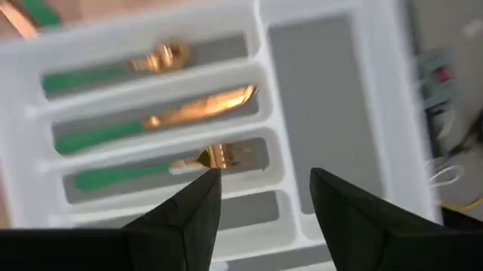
The along-axis distance from the fingertips to the fork works out to 14 cm.
The move that takes the tool tip to the spoon, in its own frame, is 9 cm to the left, 5 cm up and 17 cm forward.
From the fingertips, the distance to the knife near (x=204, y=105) comes to 17 cm.
The left/right gap between the gripper fingers and the fork measures 4 cm to the left.
